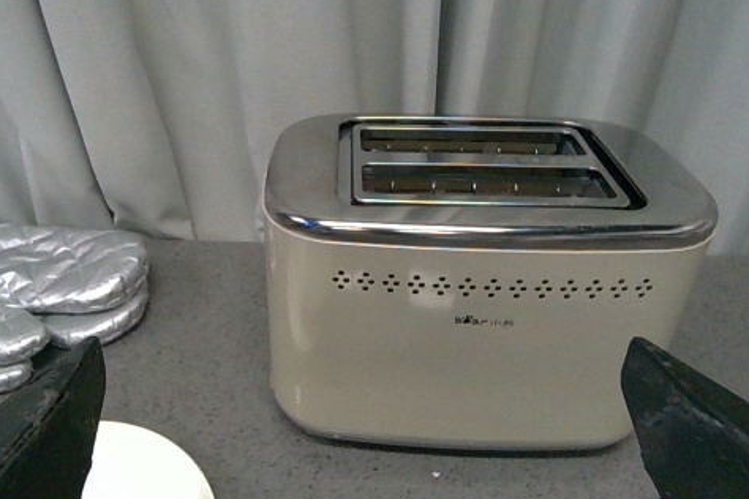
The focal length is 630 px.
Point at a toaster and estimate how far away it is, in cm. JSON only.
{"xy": [468, 269], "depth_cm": 32.3}
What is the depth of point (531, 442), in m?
0.39
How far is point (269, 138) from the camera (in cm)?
55.5
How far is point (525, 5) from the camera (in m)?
0.53
